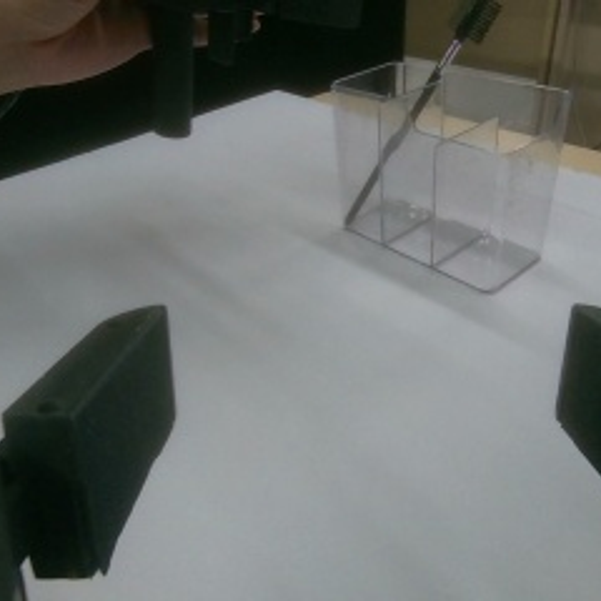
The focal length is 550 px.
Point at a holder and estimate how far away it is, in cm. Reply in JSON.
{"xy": [489, 161], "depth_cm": 27.1}
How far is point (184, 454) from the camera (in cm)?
24.3
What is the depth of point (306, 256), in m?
0.36
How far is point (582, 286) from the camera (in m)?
0.31
